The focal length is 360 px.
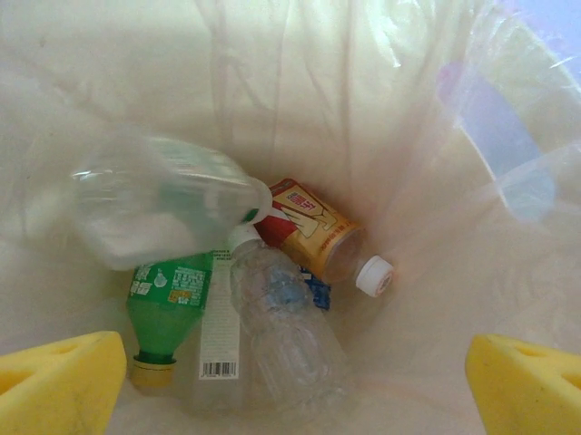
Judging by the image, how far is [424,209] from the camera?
23.4cm

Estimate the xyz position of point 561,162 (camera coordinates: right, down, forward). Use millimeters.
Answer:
(113, -23, 147)

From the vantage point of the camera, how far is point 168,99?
0.224 m

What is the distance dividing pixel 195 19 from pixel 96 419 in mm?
183

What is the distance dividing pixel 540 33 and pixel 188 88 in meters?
0.186

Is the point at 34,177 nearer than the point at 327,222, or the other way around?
the point at 34,177

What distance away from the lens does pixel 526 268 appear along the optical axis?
163 millimetres

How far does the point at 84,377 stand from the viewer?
81 millimetres

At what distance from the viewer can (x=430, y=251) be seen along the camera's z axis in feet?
0.771

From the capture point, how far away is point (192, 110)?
244mm

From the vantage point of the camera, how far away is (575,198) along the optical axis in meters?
0.143

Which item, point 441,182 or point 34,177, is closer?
point 34,177

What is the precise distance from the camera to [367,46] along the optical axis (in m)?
0.197

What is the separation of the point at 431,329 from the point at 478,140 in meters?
0.121

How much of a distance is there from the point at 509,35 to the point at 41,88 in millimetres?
206

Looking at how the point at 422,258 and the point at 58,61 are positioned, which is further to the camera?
the point at 422,258

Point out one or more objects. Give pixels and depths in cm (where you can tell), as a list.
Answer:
- red-labelled bottle (313, 227): 29.4 cm
- clear bottle (164, 213)
- green bottle (168, 309)

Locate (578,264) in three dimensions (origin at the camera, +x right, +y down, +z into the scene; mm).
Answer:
(112, 18, 138)
